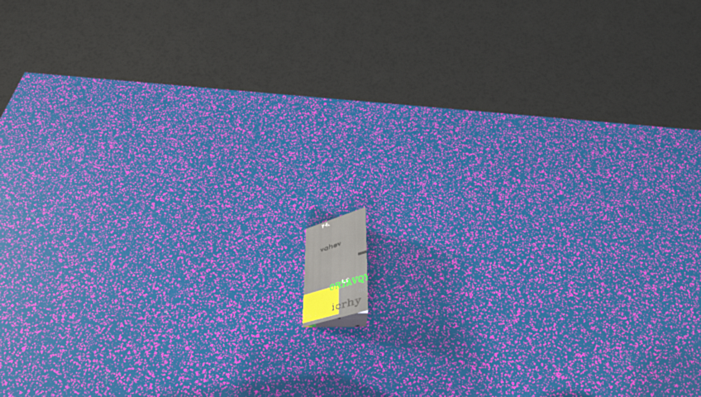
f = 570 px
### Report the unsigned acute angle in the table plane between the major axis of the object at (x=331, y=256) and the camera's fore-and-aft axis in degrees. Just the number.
2

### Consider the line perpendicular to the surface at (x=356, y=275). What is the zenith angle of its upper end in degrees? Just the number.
37

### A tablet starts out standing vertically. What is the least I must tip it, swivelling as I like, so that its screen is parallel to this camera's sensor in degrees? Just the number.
59

